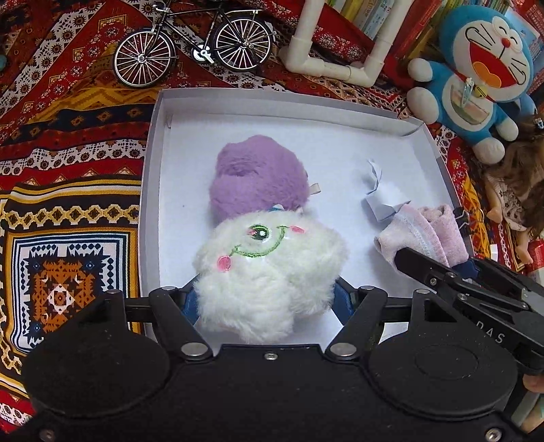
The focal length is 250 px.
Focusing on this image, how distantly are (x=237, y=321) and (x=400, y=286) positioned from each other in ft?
0.531

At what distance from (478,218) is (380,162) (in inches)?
7.58

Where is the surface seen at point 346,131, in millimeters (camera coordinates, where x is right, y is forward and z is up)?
(82, 253, 89)

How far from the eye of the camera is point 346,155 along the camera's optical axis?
0.241 meters

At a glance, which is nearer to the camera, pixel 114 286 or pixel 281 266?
pixel 281 266

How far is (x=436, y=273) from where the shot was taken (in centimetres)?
14.2

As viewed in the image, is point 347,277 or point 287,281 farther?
point 347,277

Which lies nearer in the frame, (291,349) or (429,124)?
(291,349)

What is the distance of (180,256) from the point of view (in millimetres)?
165

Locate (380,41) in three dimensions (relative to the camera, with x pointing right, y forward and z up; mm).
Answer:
(140, 246, 221)

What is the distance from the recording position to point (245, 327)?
10.9 cm

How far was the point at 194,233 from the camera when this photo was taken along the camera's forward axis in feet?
0.572

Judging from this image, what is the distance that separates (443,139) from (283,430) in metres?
0.434

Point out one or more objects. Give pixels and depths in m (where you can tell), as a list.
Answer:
- model bicycle (193, 44): 0.219 m
- white fluffy plush (268, 268): 0.121 m
- Doraemon plush (476, 74)
- crumpled white paper (380, 193): 0.202 m
- doll (516, 190)
- purple plush (258, 173): 0.171 m

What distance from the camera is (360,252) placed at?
0.204 metres

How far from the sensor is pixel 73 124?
0.584 feet

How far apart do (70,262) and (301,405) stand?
0.597 feet

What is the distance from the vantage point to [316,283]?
12.4 cm
